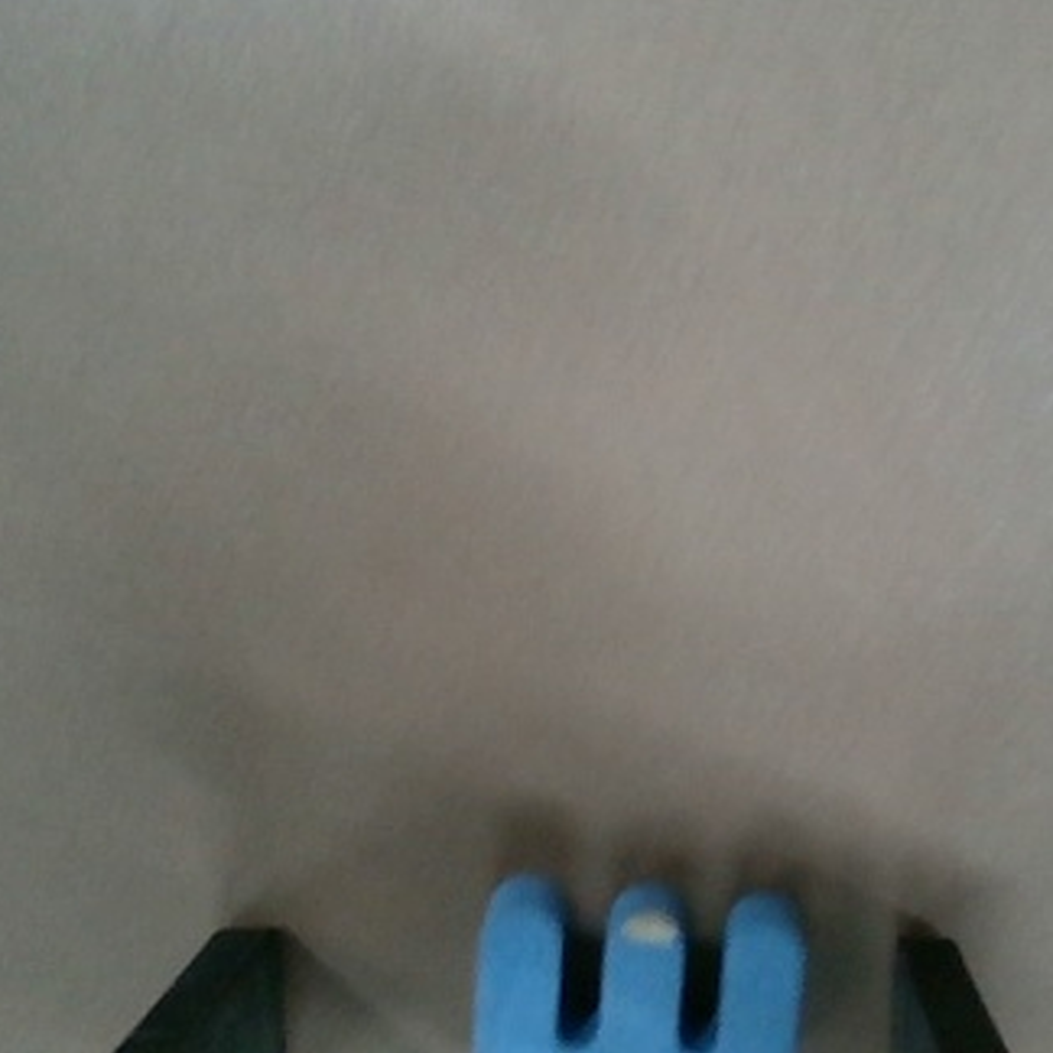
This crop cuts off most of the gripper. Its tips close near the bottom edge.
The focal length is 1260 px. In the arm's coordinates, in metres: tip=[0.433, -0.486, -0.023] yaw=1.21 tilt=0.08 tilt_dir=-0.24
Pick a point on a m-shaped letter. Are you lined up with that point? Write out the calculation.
M-shaped letter: pixel (645, 996)
Going straight down, the gripper lands at: (584, 1026)
Gap right in the picture ≈ 0.009 m
Gap up in the picture ≈ 0.017 m
Picture right, in the arm's axes = (cos(yaw), sin(yaw)) = (cos(1.21), sin(1.21)) = (0.353, 0.936)
Picture up, in the arm's axes = (-sin(yaw), cos(yaw)) = (-0.936, 0.353)
Move = gap right · picture right + gap up · picture up = 0.009 · (0.353, 0.936) + 0.017 · (-0.936, 0.353) = (-0.013, 0.014) m
New position = tip + move = (0.433, -0.486) + (-0.013, 0.014) = (0.420, -0.472) m
Length of the move = √((-0.013)² + 0.014²) = 0.019 m
Lined up (within 0.02 m)? 0.019 < 0.02, so yes
